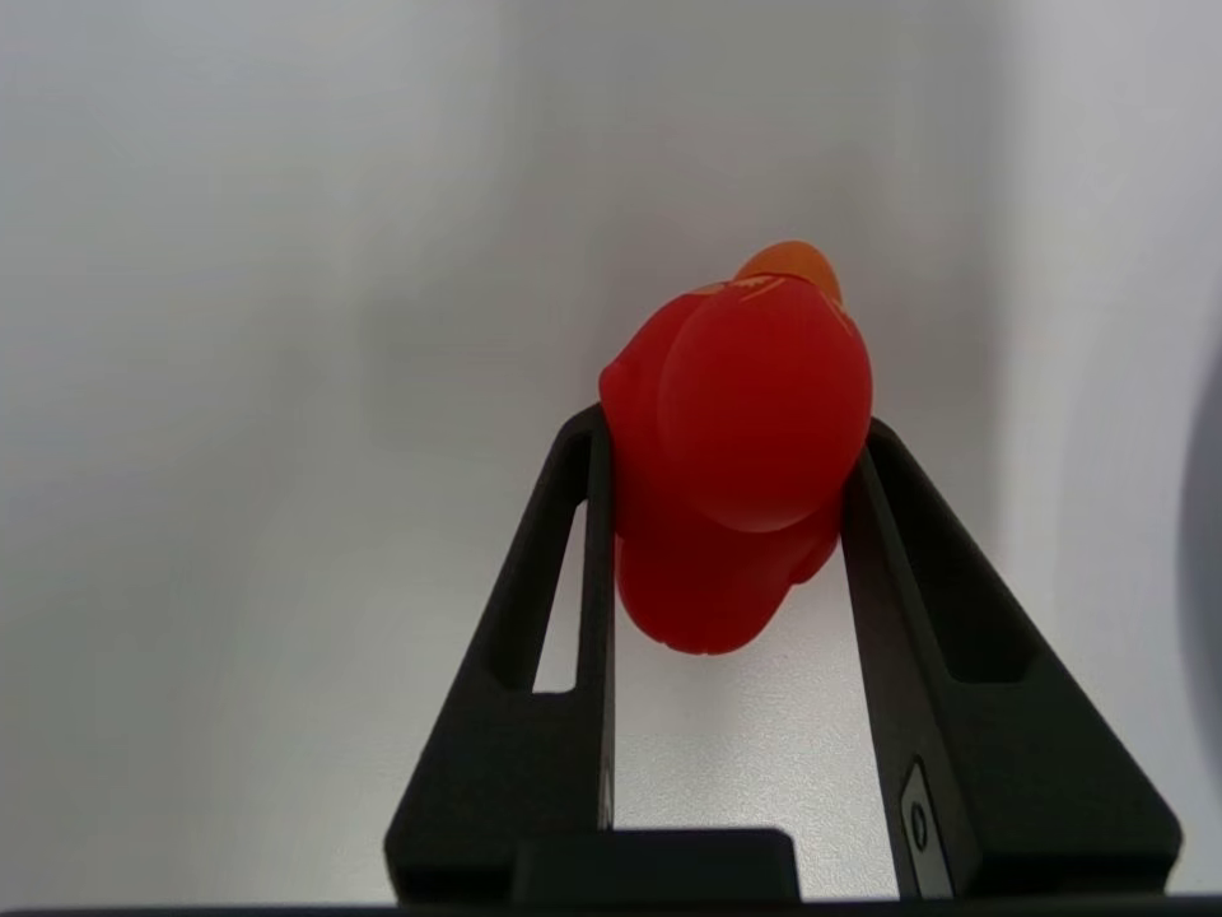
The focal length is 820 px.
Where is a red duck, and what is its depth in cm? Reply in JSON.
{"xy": [759, 420], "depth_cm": 10.0}
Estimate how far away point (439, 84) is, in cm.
14.0
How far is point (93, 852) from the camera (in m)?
0.14
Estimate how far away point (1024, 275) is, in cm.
14.3
